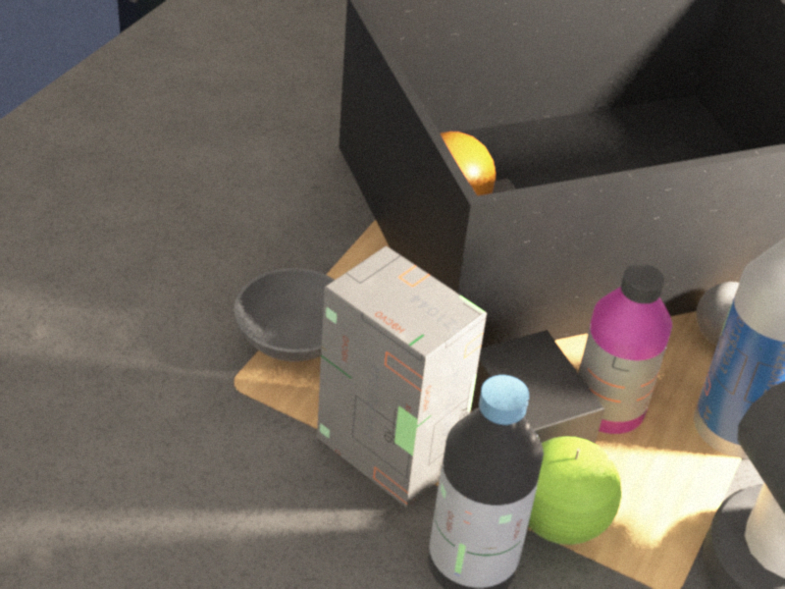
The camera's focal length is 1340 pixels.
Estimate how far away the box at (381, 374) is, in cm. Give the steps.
True size: about 11.2 cm
Opposite edges: (321, 364), (472, 389)
Apparent size = sqrt((472 - 321)^2 + (389 - 364)^2) = 153 px
Distance from the camera = focal length * true size / apparent size = 1340 * 11.2 / 153 = 98.1 cm
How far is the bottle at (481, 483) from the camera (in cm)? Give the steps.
True size: about 6.3 cm
Opposite edges: (439, 476), (534, 492)
Apparent size = sqrt((534 - 439)^2 + (492 - 476)^2) = 96 px
Distance from the camera = focal length * true size / apparent size = 1340 * 6.3 / 96 = 87.9 cm
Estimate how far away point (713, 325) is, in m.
1.112
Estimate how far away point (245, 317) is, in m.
1.100
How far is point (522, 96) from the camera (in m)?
1.331
